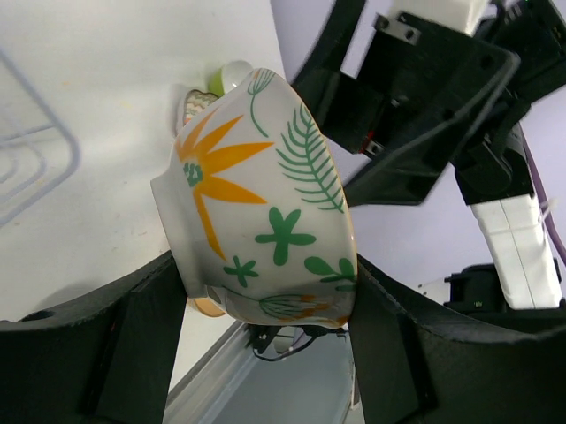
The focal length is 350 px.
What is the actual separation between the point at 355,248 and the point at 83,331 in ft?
0.252

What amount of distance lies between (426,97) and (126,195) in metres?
0.348

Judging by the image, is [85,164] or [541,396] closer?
[541,396]

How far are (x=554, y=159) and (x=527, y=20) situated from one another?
504mm

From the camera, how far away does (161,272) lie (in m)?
0.110

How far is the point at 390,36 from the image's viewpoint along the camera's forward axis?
0.232m

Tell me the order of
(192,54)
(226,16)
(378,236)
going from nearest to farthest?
(192,54)
(226,16)
(378,236)

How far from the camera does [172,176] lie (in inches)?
4.79

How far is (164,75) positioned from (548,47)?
0.426m

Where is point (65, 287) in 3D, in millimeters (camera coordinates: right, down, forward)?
(-223, 76, 354)

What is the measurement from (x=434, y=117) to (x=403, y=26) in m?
0.074

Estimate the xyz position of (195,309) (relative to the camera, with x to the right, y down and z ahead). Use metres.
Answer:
(-0.128, 0.141, 0.512)

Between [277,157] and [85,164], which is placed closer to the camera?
[277,157]

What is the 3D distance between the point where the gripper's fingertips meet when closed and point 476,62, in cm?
15.7

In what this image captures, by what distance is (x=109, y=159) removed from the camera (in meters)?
0.400

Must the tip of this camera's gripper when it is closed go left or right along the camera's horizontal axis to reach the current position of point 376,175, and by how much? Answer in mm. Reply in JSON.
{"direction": "right", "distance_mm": 59}

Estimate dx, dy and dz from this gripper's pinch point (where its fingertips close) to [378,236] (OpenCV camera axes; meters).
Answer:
(0.248, 0.037, 0.714)

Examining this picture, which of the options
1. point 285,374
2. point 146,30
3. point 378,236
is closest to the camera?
point 146,30

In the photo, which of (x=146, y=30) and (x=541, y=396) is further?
(x=146, y=30)

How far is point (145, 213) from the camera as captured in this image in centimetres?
44.1

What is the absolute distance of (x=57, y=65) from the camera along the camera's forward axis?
1.158 feet

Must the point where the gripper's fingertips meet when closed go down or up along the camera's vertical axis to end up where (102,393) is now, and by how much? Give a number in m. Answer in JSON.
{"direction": "down", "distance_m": 0.021}

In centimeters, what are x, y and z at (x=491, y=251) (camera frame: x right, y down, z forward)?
(23.1, 4.1, 37.8)

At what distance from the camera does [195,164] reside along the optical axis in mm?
114

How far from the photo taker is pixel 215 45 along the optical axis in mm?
567

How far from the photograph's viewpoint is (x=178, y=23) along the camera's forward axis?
19.64 inches

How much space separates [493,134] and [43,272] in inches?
17.07
